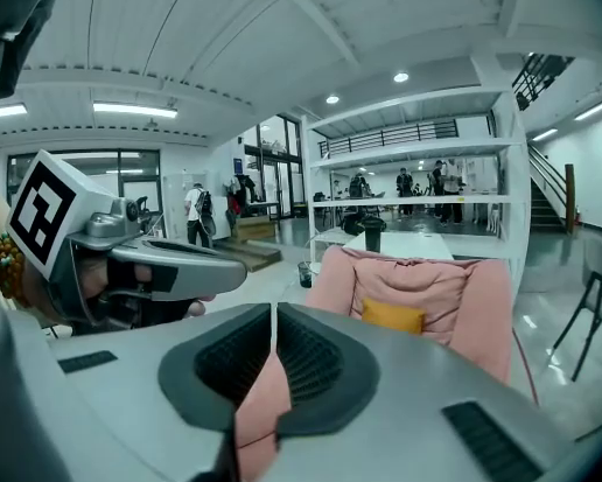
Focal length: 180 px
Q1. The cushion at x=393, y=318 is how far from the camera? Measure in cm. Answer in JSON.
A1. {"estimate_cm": 48.6}

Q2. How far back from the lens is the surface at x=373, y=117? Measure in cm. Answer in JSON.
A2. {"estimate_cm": 148.6}

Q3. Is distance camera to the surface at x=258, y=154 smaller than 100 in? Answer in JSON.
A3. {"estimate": false}

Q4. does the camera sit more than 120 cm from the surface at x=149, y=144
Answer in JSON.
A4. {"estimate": true}

